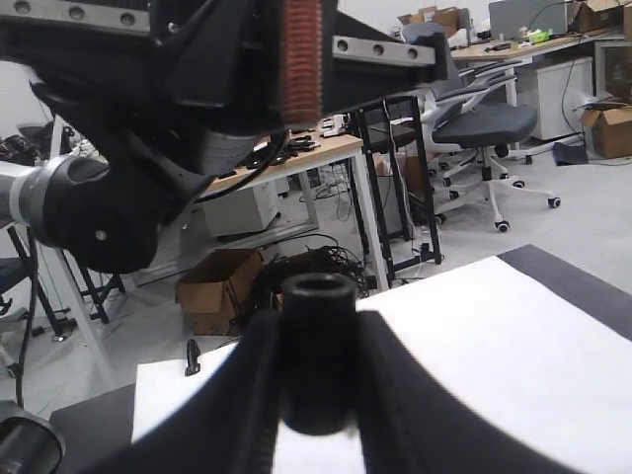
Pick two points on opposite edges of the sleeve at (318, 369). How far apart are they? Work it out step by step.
Physical size ~ 3.5 cm
Opposite edges: (318, 274), (318, 435)
Apparent size = 435 - 274 = 161 px
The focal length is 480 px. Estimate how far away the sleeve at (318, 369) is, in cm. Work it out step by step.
Distance = focal length * physical size / apparent size = 480 * 3.5 / 161 = 10.4 cm
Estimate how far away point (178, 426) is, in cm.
7.1
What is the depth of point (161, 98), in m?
0.165
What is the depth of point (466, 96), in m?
2.571
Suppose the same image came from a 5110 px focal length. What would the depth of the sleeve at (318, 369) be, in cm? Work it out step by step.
Distance = focal length * physical size / apparent size = 5110 * 3.5 / 161 = 111.1 cm
